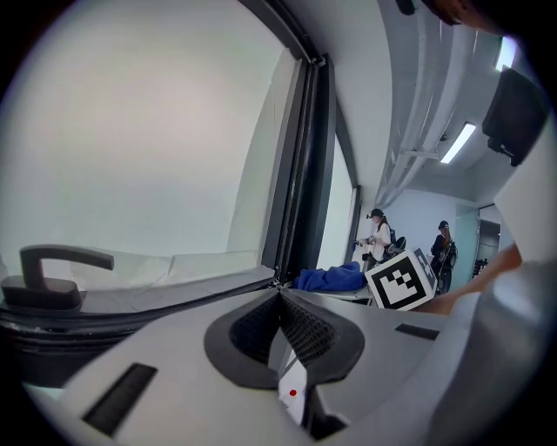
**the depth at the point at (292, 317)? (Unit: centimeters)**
8.1cm

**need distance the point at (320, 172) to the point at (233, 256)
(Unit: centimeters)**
27.4cm

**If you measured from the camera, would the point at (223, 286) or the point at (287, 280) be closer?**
The point at (223, 286)

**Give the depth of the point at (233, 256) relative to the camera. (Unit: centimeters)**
25.5cm

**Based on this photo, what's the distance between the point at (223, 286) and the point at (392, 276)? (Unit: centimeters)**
25.4cm

